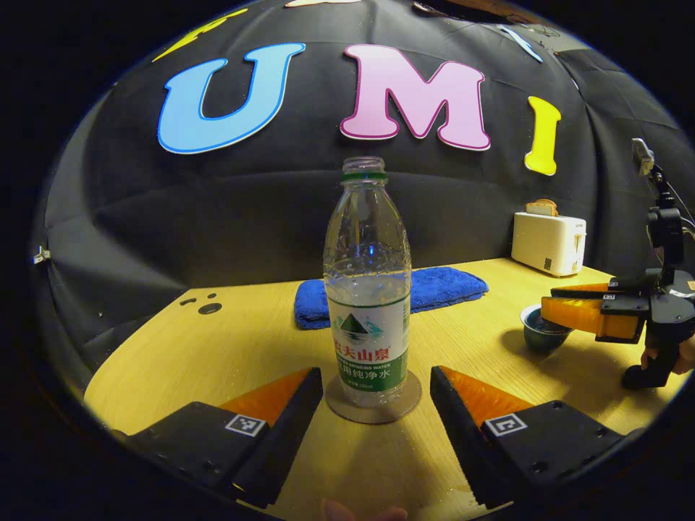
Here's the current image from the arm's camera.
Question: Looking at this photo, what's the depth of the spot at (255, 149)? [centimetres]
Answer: 35.0 centimetres

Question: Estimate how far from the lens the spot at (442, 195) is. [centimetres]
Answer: 43.9 centimetres

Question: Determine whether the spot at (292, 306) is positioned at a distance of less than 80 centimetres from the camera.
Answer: yes

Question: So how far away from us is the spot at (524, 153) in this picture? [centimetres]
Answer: 40.6 centimetres

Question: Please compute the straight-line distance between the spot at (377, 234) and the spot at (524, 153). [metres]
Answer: 0.583 metres

